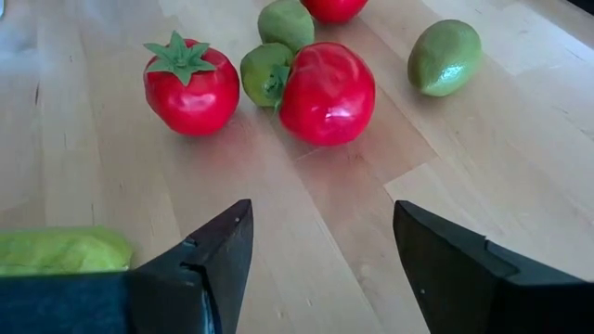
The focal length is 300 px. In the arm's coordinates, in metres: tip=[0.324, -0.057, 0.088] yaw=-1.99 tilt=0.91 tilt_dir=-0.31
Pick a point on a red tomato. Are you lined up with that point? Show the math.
Red tomato: pixel (329, 94)
Where the gripper would land if it went straight down: (335, 273)
Offset right in the picture ~ 0.004 m
Offset up in the picture ~ 0.094 m
Picture right, in the arm's axes = (cos(yaw), sin(yaw)) = (cos(-1.99), sin(-1.99)) = (-0.407, -0.913)
Picture up, in the arm's axes = (-sin(yaw), cos(yaw)) = (0.913, -0.407)
Move = offset right * picture right + offset up * picture up = 0.004 * (-0.407, -0.913) + 0.094 * (0.913, -0.407) = (0.084, -0.042) m
Target = tip + move = (0.324, -0.057) + (0.084, -0.042) = (0.408, -0.099) m
Length of the move = sqrt(0.084**2 + (-0.042)**2) = 0.094 m
Lined up (within 0.02 m)? 0.094 >= 0.02, so no
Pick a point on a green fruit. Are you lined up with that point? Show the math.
Green fruit: pixel (444, 59)
Where the gripper would land if it went straight down: (335, 273)
Offset right in the picture ~ 0.086 m
Offset up in the picture ~ 0.135 m
Picture right, in the arm's axes = (cos(yaw), sin(yaw)) = (cos(-1.99), sin(-1.99)) = (-0.407, -0.913)
Picture up, in the arm's axes = (-sin(yaw), cos(yaw)) = (0.913, -0.407)
Move = offset right * picture right + offset up * picture up = 0.086 * (-0.407, -0.913) + 0.135 * (0.913, -0.407) = (0.088, -0.133) m
Target = tip + move = (0.324, -0.057) + (0.088, -0.133) = (0.412, -0.190) m
Length of the move = sqrt(0.088**2 + (-0.133)**2) = 0.159 m
Lined up (within 0.02 m)? 0.159 >= 0.02, so no
